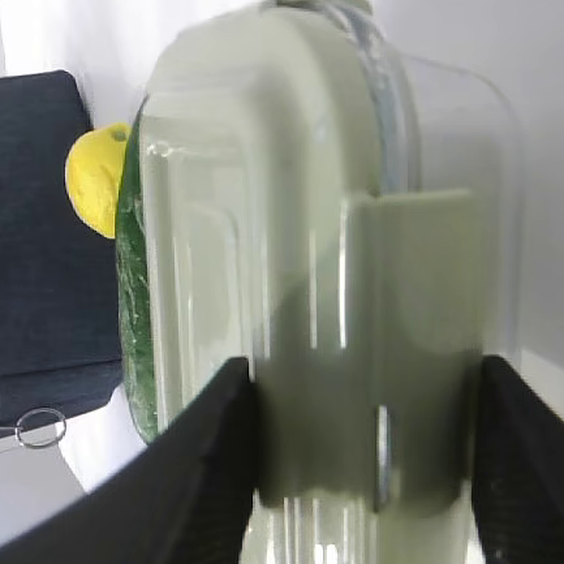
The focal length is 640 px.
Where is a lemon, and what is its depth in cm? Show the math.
Location: (95, 158)
Opposite edges: (86, 222), (100, 130)
Span in pixels = sqrt((100 - 86)^2 + (222 - 130)^2) = 93 px
Real span: about 5.0 cm
Distance = focal length * real span / span in pixels = 640 * 5.0 / 93 = 34.4 cm
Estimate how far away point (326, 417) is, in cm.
9.9
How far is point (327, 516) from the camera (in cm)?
10.4
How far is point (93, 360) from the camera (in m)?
0.408
